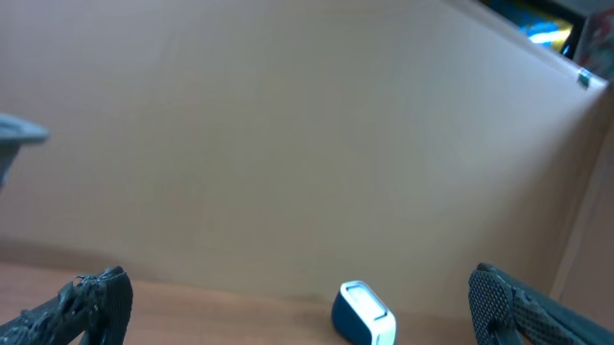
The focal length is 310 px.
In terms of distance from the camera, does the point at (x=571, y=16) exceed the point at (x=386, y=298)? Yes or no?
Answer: Yes
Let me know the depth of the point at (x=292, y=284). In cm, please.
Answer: About 68.3cm
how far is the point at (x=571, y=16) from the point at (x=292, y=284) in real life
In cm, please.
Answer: About 331.8cm
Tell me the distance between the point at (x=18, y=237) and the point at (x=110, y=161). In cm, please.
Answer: About 19.9cm
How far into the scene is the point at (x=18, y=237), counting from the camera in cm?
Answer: About 53.0cm
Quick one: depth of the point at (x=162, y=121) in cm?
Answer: About 55.6cm
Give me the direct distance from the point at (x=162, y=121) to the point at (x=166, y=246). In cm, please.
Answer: About 23.9cm
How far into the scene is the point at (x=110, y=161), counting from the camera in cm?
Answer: About 54.6cm
